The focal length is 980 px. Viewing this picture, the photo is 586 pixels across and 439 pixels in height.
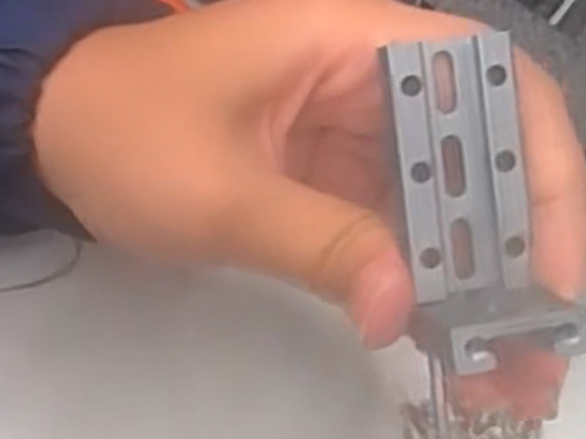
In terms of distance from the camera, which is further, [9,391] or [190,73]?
[9,391]

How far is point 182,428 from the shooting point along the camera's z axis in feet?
0.960

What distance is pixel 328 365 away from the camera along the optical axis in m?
0.300

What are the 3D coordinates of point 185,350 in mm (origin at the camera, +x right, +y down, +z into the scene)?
(-33, 39, 298)

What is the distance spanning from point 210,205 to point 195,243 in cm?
1.2

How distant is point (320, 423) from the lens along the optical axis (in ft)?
0.965

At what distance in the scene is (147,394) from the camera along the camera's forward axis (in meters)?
0.294

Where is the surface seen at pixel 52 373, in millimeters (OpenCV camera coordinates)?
(-72, 46, 293)

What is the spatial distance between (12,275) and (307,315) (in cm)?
9.1

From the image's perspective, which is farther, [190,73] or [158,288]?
[158,288]

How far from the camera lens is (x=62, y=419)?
29.0 cm

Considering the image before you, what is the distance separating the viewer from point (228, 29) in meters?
0.203

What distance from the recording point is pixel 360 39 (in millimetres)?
191

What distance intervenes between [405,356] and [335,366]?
0.021 meters

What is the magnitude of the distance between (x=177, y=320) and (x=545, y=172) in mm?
144

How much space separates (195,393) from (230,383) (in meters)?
0.011

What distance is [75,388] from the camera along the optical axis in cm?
29.3

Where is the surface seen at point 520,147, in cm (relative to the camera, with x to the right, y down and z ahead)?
(4.2, -1.3, 18.6)

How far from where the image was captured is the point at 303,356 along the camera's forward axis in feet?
0.984
